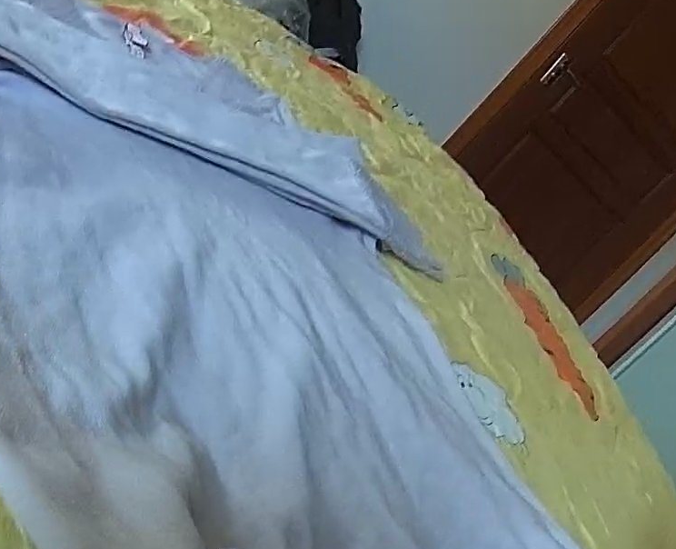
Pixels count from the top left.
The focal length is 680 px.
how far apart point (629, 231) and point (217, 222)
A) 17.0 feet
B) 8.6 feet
B
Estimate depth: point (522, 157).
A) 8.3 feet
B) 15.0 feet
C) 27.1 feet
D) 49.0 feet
A
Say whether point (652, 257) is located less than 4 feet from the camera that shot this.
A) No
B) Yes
A
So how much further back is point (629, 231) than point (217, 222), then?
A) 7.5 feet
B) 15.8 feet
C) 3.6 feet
A
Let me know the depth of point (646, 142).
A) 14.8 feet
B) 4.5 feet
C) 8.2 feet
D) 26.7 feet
C
